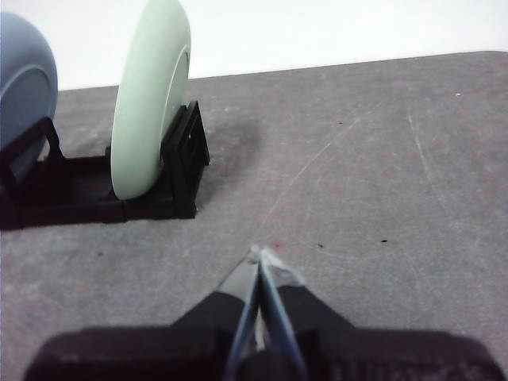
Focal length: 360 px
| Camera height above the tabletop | 21.5 cm. |
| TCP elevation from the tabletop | 11.9 cm. |
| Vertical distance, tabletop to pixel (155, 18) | 17.7 cm. |
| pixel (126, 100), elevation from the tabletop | 13.3 cm. |
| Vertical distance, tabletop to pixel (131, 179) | 6.3 cm. |
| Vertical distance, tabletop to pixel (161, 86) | 13.3 cm. |
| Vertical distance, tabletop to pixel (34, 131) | 7.2 cm. |
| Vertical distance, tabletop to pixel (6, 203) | 3.1 cm. |
